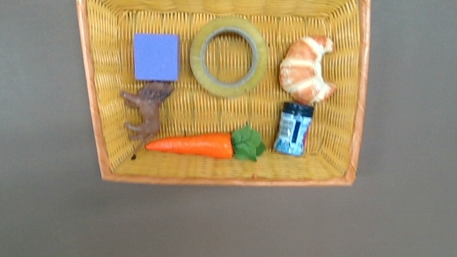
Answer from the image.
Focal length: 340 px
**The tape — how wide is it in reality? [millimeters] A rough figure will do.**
110

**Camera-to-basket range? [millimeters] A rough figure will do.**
490

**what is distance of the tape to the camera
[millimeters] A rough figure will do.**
488

